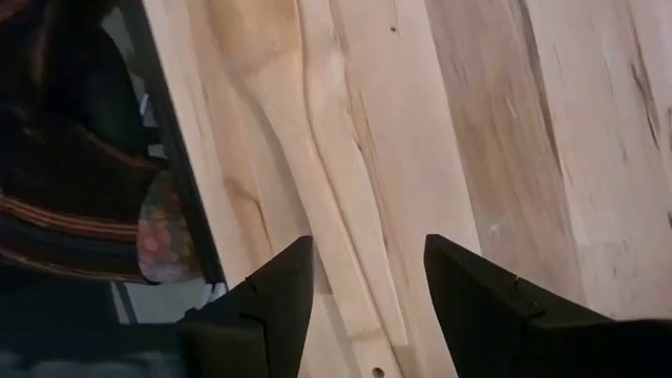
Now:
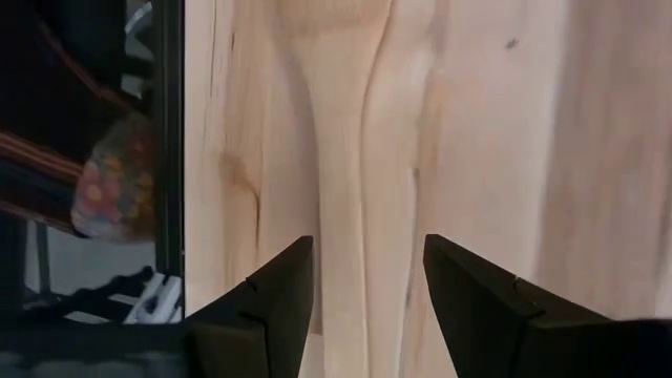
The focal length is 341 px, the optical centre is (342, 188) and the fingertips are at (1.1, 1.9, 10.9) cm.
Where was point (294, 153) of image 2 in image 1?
[271, 161]
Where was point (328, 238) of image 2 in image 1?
[313, 216]
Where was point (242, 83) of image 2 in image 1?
[220, 122]
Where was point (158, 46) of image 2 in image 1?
[157, 114]
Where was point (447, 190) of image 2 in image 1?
[386, 152]
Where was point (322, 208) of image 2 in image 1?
[301, 195]
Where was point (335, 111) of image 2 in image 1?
[287, 118]
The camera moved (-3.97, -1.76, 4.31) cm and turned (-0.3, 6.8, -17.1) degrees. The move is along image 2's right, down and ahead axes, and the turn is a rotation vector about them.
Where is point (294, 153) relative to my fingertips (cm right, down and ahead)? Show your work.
Match in image 1: (271, 161)
Lens distortion: small
Without the rotation = (271, 161) rotated by (0.3, -6.8, 17.1) degrees = (240, 132)
Shift in x = 240 - 294 = -54 px
Pixels from centre = 240 - 342 = -102 px
Depth = (focal length * move right - pixels from centre * move ahead) / shift = (341 * (-3.97) - (-102) * 4.31) / (-54) = (-1353.77 - (-439.62)) / (-54) = -914.15 / (-54) = 16.9 cm
Right of the camera = (x - centre x) * depth / focal length = (294 - 342) * 16.9 / 341 = -2.4 cm
Down from the camera = (y - centre y) * depth / focal length = (153 - 188) * 16.9 / 341 = -1.7 cm
From the fingertips = (right, down, depth) - fingertips = (-2.4, -1.7, 16.9) - (1.1, 1.9, 10.9) = (-3.5, -3.6, 6.0) cm
Would the fingertips close on that exact spot? no
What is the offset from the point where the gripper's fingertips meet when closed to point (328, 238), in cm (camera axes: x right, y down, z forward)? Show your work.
Match in image 1: (313, 216)
Lens distortion: small
Without the rotation = (313, 216) rotated by (0.3, -6.8, 17.1) degrees = (265, 199)
Shift in x = 265 - 328 = -63 px
Pixels from centre = 265 - 342 = -77 px
Depth = (focal length * move right - pixels from centre * move ahead) / shift = (341 * (-3.97) - (-77) * 4.31) / (-63) = (-1353.77 - (-331.87)) / (-63) = -1021.9 / (-63) = 16.2 cm
Right of the camera = (x - centre x) * depth / focal length = (328 - 342) * 16.2 / 341 = -0.7 cm
Down from the camera = (y - centre y) * depth / focal length = (238 - 188) * 16.2 / 341 = 2.4 cm
From the fingertips = (right, down, depth) - fingertips = (-0.7, 2.4, 16.2) - (1.1, 1.9, 10.9) = (-1.8, 0.5, 5.3) cm
Would the fingertips close on that exact spot? no
